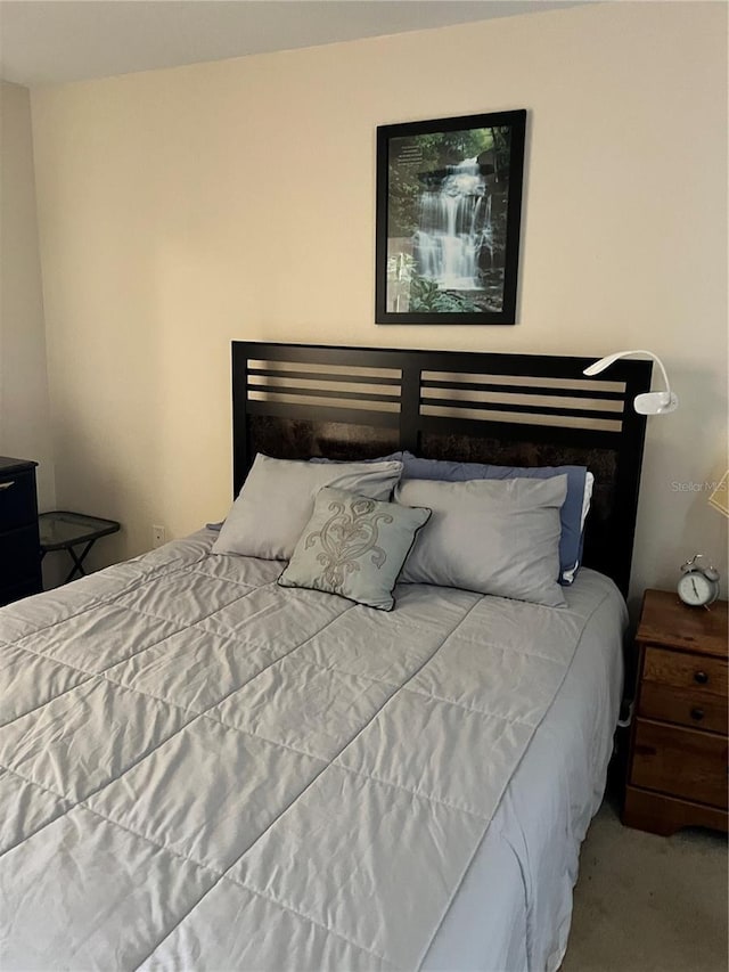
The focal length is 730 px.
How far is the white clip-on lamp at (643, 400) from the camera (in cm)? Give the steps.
Edge pixels: (603, 357), (675, 409)
Physical span ≈ 25.9 cm
Span in pixels = √((675 − 603)² + (409 − 357)²) = 89 px
Depth = focal length × physical span ÷ span in pixels = 730 × 25.9 ÷ 89 = 212.4 cm
